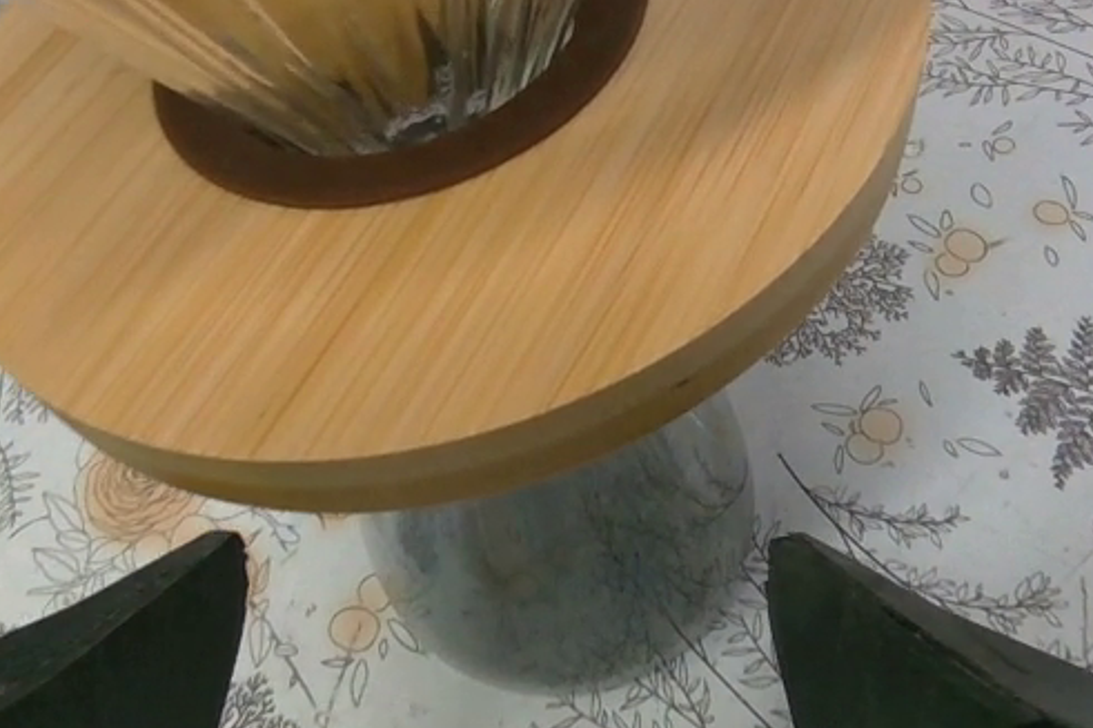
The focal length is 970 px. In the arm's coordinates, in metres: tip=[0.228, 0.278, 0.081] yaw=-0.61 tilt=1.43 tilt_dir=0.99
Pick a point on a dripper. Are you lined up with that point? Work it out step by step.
Dripper: at (448, 274)
Going straight down, the gripper lands at: (502, 556)
Error right in the image ≈ 0.009 m, after correcting for the viewing angle (in raw pixels, the point is left of the landing spot)
Error up in the image ≈ 0.000 m
Image right, in the arm's axes = (cos(yaw), sin(yaw)) = (cos(-0.61), sin(-0.61)) = (0.820, -0.573)
Image up, in the arm's axes = (-sin(yaw), cos(yaw)) = (0.573, 0.820)
Move = error right · image right + error up · image up = 0.009 · (0.820, -0.573) + 0.000 · (0.573, 0.820) = (0.007, -0.005) m
Goal = tip + move = (0.228, 0.278) + (0.007, -0.005) = (0.235, 0.273) m
Distance to move = √(0.007² + (-0.005)²) = 0.009 m
Lined up (within 0.02 m)? 0.009 < 0.02, so yes
